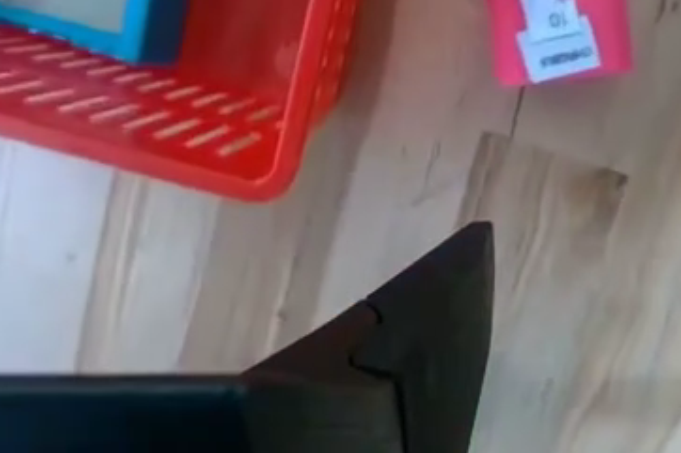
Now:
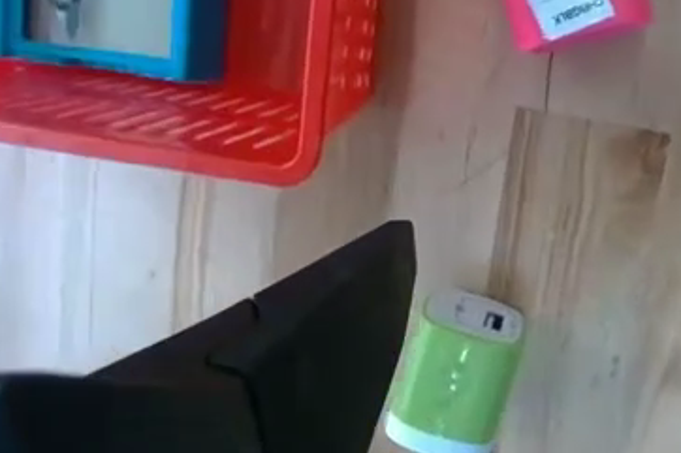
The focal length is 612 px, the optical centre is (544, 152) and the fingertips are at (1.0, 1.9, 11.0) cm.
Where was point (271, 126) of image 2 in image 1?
[234, 127]
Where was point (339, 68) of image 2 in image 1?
[319, 77]
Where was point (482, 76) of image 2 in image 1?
[453, 97]
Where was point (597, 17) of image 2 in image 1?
[583, 66]
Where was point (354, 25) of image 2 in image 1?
[337, 34]
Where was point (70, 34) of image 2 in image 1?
out of view
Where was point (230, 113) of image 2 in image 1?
[187, 106]
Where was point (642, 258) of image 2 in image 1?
[586, 289]
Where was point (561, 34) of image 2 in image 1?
[546, 77]
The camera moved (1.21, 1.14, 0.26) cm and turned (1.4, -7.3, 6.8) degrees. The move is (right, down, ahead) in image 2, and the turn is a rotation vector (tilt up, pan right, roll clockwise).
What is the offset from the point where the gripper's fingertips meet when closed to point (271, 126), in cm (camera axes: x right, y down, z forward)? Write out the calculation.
Match in image 1: (234, 127)
Lens distortion: small
Without the rotation = (234, 127) rotated by (-1.4, 7.3, -6.8) degrees = (326, 173)
Parallax in x = 326 - 271 = 55 px
Pixels from centre = 326 - 544 = -218 px
Depth = (focal length * move right - pixels from centre * move ahead) / parallax = (612 * 1.21 - (-218) * 0.26) / 55 = (740.52 - (-56.68)) / 55 = 797.2 / 55 = 14.5 cm
Right of the camera = (x - centre x) * depth / focal length = (271 - 544) * 14.5 / 612 = -6.5 cm
Down from the camera = (y - centre y) * depth / focal length = (126 - 152) * 14.5 / 612 = -0.6 cm
From the fingertips = (right, down, depth) - fingertips = (-6.5, -0.6, 14.5) - (1.0, 1.9, 11.0) = (-7.5, -2.5, 3.5) cm
Would the fingertips close on that exact spot? no
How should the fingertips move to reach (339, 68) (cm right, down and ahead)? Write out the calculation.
Match in image 1: (319, 77)
Lens distortion: small
Without the rotation = (319, 77) rotated by (-1.4, 7.3, -6.8) degrees = (398, 116)
Parallax in x = 398 - 339 = 59 px
Pixels from centre = 398 - 544 = -146 px
Depth = (focal length * move right - pixels from centre * move ahead) / parallax = (612 * 1.21 - (-146) * 0.26) / 59 = (740.52 - (-37.96)) / 59 = 778.48 / 59 = 13.2 cm
Right of the camera = (x - centre x) * depth / focal length = (339 - 544) * 13.2 / 612 = -4.4 cm
Down from the camera = (y - centre y) * depth / focal length = (68 - 152) * 13.2 / 612 = -1.8 cm
From the fingertips = (right, down, depth) - fingertips = (-4.4, -1.8, 13.2) - (1.0, 1.9, 11.0) = (-5.4, -3.7, 2.2) cm
Would the fingertips close on that exact spot? no
